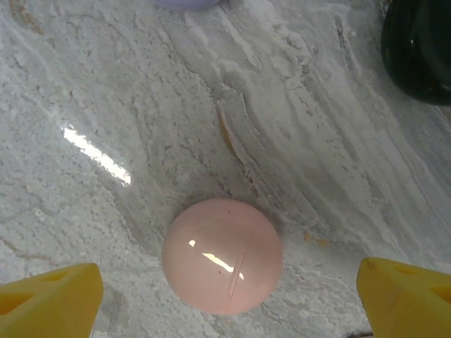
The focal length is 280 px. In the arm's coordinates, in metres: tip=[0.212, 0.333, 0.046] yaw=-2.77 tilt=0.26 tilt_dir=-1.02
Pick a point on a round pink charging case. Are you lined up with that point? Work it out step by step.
Round pink charging case: at (223, 255)
Spot straight below the gripper: (230, 257)
Gap right in the picture: about -0.003 m
Gap up in the picture: about 0.001 m
Picture right, in the arm's axes = (cos(yaw), sin(yaw)) = (cos(-2.77), sin(-2.77)) = (-0.932, -0.363)
Picture up, in the arm's axes = (-sin(yaw), cos(yaw)) = (0.363, -0.932)
Move = gap right * picture right + gap up * picture up = -0.003 * (-0.932, -0.363) + 0.001 * (0.363, -0.932) = (0.003, 0.000) m
Target = tip + move = (0.212, 0.333) + (0.003, 0.000) = (0.215, 0.333) m
Distance to move = sqrt(0.003^2 + 0.000^2) = 0.003 m
Lined up (within 0.02 m)? 0.003 < 0.02, so yes
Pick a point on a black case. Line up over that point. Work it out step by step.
Black case: at (419, 50)
Spot straight below the gripper: (230, 257)
Gap right in the picture: about 0.059 m
Gap up in the picture: about 0.072 m
Picture right, in the arm's axes = (cos(yaw), sin(yaw)) = (cos(-2.77), sin(-2.77)) = (-0.932, -0.363)
Picture up, in the arm's axes = (-sin(yaw), cos(yaw)) = (0.363, -0.932)
Move = gap right * picture right + gap up * picture up = 0.059 * (-0.932, -0.363) + 0.072 * (0.363, -0.932) = (-0.029, -0.089) m
Target = tip + move = (0.212, 0.333) + (-0.029, -0.089) = (0.183, 0.244) m
Distance to move = sqrt((-0.029)^2 + (-0.089)^2) = 0.094 m
Already lined up (within 0.02 m)? 0.094 >= 0.02, so no
